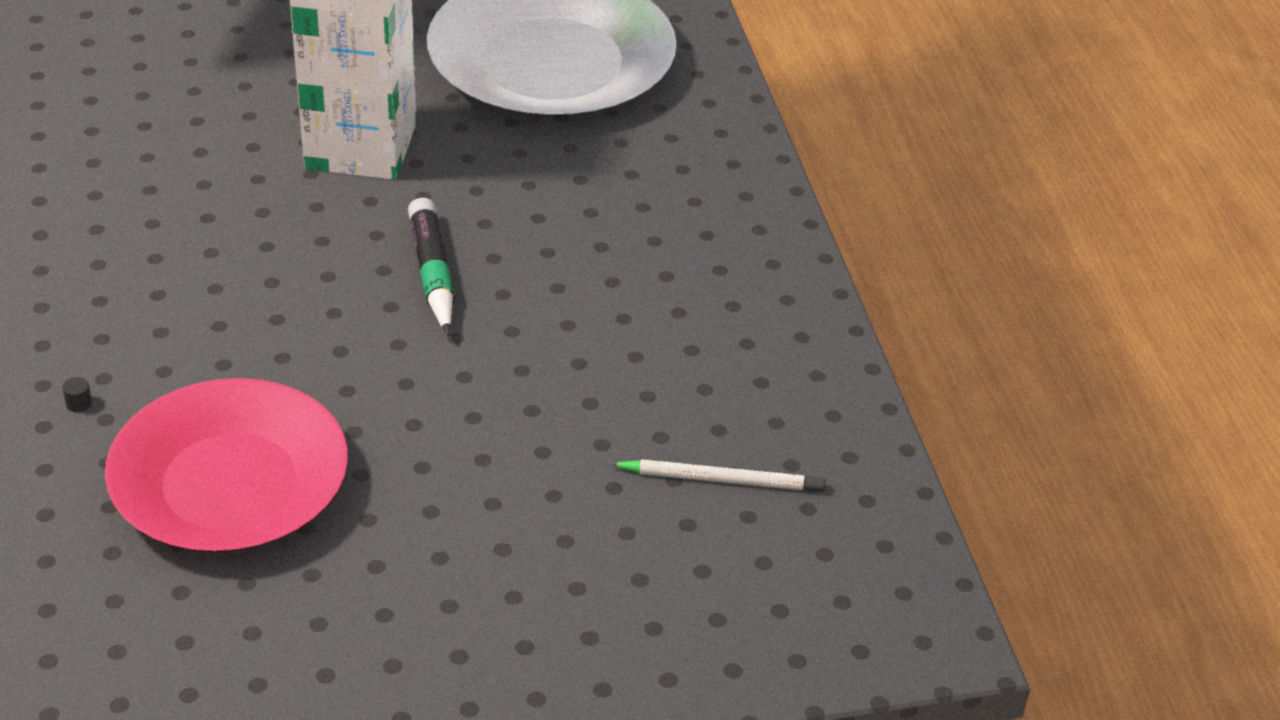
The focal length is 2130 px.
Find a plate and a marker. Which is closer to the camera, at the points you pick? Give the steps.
Plate: at (551, 51), depth ~ 161.5 cm
Marker: at (432, 260), depth ~ 141.0 cm
Depths: 141.0 < 161.5
Answer: marker
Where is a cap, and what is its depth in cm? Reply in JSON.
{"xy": [77, 394], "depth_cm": 131.0}
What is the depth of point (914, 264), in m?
2.466
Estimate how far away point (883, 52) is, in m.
2.775
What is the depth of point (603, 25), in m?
1.639
